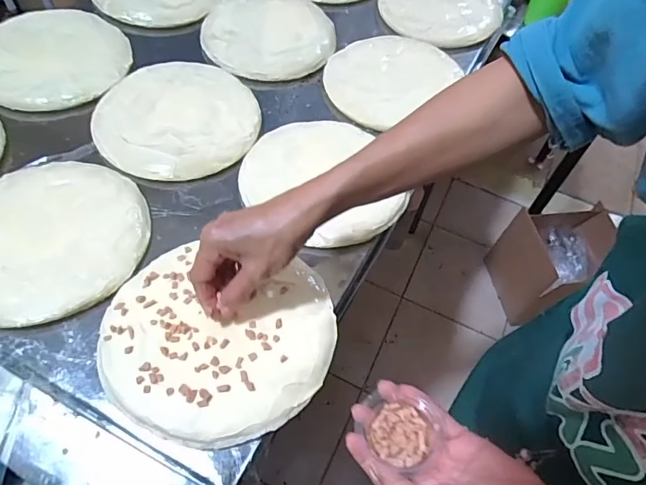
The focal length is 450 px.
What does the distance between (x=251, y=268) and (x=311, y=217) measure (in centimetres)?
6.5

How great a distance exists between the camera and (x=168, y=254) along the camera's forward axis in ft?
1.533

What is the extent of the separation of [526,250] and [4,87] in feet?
4.055

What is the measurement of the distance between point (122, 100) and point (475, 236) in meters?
1.074

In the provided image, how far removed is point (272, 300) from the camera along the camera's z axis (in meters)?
0.439

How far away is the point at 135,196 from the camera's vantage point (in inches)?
19.94

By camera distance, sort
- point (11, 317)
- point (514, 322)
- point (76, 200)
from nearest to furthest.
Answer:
1. point (11, 317)
2. point (76, 200)
3. point (514, 322)

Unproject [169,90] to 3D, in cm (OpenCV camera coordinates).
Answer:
(-20.7, -20.4, 60.7)

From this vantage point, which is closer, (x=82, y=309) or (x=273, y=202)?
(x=273, y=202)

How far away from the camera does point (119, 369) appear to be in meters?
0.384

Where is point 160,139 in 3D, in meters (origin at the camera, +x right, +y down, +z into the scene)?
(-0.200, -0.127, 0.555)

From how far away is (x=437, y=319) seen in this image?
1300 mm

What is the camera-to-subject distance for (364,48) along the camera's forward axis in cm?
68.4

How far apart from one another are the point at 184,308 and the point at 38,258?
152mm

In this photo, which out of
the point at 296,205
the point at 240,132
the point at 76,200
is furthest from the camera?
the point at 240,132

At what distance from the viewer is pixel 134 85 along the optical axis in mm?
606

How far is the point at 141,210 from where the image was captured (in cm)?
49.7

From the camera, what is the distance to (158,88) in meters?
0.609

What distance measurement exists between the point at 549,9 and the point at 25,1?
209.9 centimetres

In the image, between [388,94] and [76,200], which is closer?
[76,200]

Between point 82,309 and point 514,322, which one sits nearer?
point 82,309

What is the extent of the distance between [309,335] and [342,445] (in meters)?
0.782

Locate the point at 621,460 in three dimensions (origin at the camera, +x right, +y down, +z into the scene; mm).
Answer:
(185, 135, 280)
